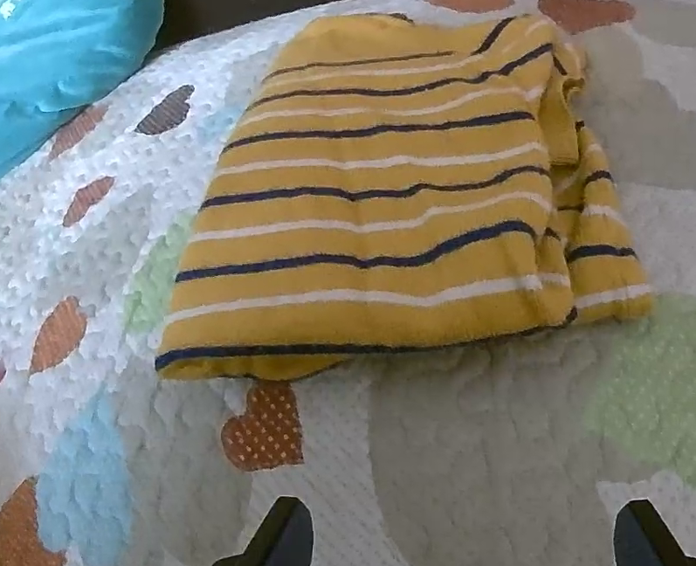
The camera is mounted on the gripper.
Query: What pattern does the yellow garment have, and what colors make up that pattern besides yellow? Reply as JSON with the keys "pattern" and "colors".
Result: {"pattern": "stripes", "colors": ["dark blue", "white"]}
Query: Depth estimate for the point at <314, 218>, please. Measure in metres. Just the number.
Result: 0.237
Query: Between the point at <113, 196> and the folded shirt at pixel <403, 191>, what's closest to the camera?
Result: folded shirt at pixel <403, 191>
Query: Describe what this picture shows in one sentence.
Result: A folded yellow garment with dark and light stripes lies on a quilted cover printed with hearts and other colored shapes, with two dark gripper tips at the bottom and something shiny and blue in the top left corner.
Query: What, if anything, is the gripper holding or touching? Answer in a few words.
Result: Nothing visible
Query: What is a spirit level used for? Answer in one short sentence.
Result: It is used to check whether a surface is perfectly horizontal or vertical.
